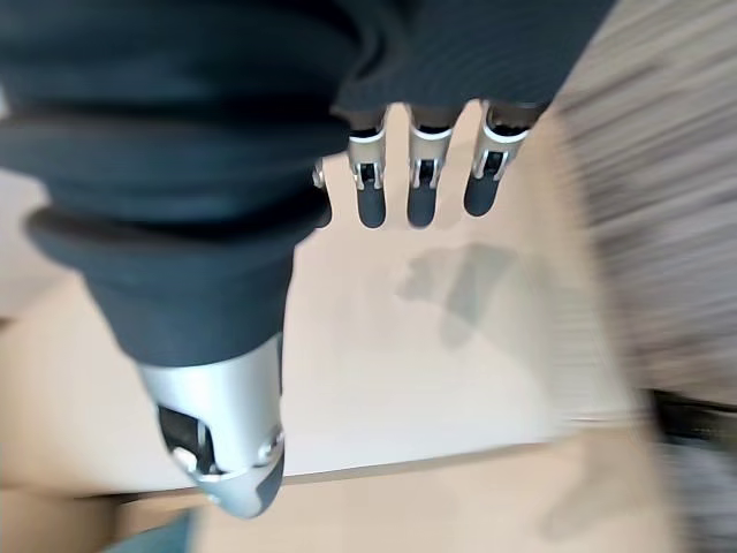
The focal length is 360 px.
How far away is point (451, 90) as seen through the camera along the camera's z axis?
2.81 inches

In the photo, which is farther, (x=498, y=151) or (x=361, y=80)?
(x=498, y=151)

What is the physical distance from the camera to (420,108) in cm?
10.7

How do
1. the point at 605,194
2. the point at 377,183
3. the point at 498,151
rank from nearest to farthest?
1. the point at 498,151
2. the point at 377,183
3. the point at 605,194

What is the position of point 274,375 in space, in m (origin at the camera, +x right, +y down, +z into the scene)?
(-0.018, 0.019, 0.083)

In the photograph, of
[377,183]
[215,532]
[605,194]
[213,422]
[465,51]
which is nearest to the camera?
[465,51]

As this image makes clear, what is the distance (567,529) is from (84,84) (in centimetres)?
31.1

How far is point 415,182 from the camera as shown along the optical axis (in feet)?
0.559

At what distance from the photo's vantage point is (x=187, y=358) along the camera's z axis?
0.063 meters

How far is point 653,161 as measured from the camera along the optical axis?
1.966ft

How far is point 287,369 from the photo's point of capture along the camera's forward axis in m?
0.309

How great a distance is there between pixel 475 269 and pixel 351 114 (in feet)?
0.570

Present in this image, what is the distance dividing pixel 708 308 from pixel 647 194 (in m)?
0.202

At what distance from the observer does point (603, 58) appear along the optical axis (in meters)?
0.688

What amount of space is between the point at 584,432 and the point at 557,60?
0.797ft

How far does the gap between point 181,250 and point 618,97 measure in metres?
0.865

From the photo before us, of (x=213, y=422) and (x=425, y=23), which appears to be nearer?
(x=425, y=23)

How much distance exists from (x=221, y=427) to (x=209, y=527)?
48.9 cm

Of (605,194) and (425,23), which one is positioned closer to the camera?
(425,23)

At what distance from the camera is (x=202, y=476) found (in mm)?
99

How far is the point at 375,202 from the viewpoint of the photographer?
0.189 metres

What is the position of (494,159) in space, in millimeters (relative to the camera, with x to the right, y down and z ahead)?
(56, -52, 142)

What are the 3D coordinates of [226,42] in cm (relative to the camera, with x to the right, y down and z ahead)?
(-1.5, -2.9, 4.2)
